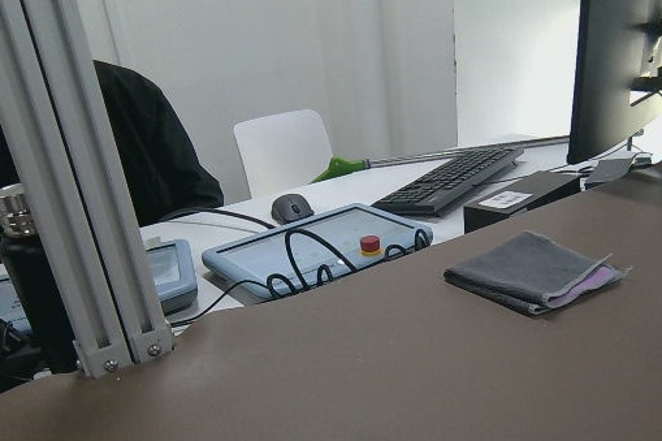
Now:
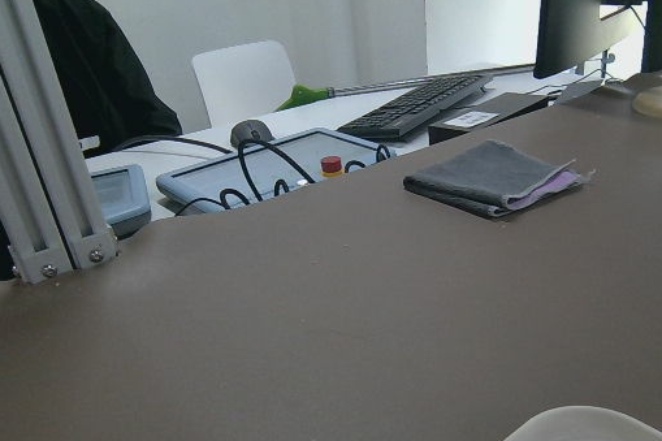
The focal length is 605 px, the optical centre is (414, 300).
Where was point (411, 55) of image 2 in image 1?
[442, 125]
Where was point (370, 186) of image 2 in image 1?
[410, 278]
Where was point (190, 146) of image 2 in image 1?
[233, 218]
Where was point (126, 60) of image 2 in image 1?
[175, 134]
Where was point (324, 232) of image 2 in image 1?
[369, 327]
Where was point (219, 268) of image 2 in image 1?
[269, 365]
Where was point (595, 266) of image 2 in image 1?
[636, 372]
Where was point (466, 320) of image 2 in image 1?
[511, 430]
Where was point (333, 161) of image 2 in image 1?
[372, 241]
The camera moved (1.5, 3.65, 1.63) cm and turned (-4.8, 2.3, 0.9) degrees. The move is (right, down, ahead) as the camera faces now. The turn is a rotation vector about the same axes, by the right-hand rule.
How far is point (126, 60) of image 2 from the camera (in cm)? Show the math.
Match in image 1: (175, 134)
Lens distortion: small
Corrected for the turn = (175, 134) rotated by (4.8, -2.3, -0.9) degrees = (136, 79)
Shift in y = 79 - 60 = 19 px
Pixels from centre = 79 - 300 = -221 px
Depth = (focal length * move down - pixels from centre * move ahead) / shift = (605 * 3.65 - (-221) * 1.63) / 19 = (2208.25 - (-360.23)) / 19 = 2568.48 / 19 = 135.2 cm
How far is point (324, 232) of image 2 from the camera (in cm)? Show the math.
Match in image 1: (369, 327)
Lens distortion: small
Corrected for the turn = (369, 327) rotated by (4.8, -2.3, -0.9) degrees = (345, 277)
Shift in y = 277 - 232 = 45 px
Pixels from centre = 277 - 300 = -23 px
Depth = (focal length * move down - pixels from centre * move ahead) / shift = (605 * 3.65 - (-23) * 1.63) / 45 = (2208.25 - (-37.49)) / 45 = 2245.74 / 45 = 49.9 cm
